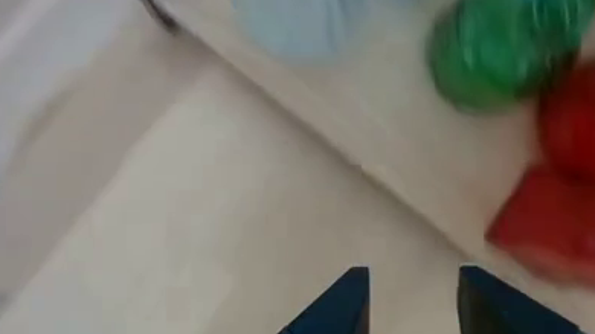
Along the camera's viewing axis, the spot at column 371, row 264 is thirty-one centimetres out.
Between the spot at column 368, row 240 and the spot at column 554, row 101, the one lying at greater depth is the spot at column 368, row 240.
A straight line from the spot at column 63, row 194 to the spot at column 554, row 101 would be twenty-eight centimetres long.
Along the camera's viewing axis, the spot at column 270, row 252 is thirty centimetres out.
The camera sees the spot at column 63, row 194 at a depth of thirty centimetres.
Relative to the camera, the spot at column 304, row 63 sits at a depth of twenty-seven centimetres.
